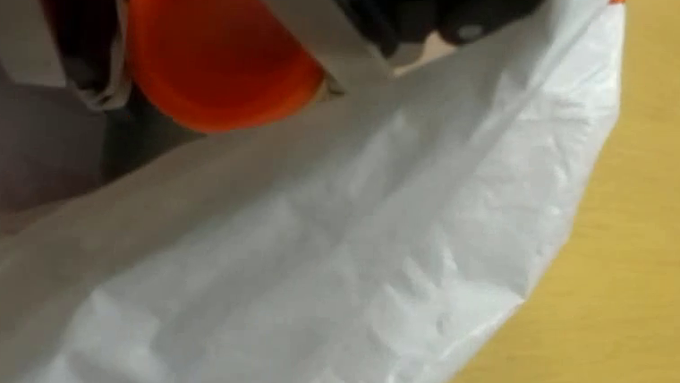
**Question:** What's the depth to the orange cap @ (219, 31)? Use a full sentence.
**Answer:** Measured from the camera, the orange cap @ (219, 31) is 0.155 meters away.

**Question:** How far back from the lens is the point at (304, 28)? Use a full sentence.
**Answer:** Seen from the camera, the point at (304, 28) lies at a depth of 0.110 meters.

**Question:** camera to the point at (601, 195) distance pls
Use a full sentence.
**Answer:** The point at (601, 195) sits 0.459 meters from the camera.

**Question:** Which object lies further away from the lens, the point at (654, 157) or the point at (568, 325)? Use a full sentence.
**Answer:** When the point at (654, 157) and the point at (568, 325) are compared by camera distance, the farther is the point at (654, 157).

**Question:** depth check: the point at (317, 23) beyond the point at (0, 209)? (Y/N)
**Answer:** N

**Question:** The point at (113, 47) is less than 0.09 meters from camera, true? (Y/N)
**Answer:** N

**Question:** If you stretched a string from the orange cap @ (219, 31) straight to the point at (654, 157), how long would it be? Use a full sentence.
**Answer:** The direct distance between the orange cap @ (219, 31) and the point at (654, 157) works out to 0.460 meters.

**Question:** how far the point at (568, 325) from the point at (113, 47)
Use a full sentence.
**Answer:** A string stretched from the point at (568, 325) to the point at (113, 47) would measure 0.347 meters.

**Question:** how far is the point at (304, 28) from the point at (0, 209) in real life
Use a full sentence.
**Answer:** Measured in 3D, the distance from the point at (0, 209) to the point at (304, 28) is 0.148 meters.

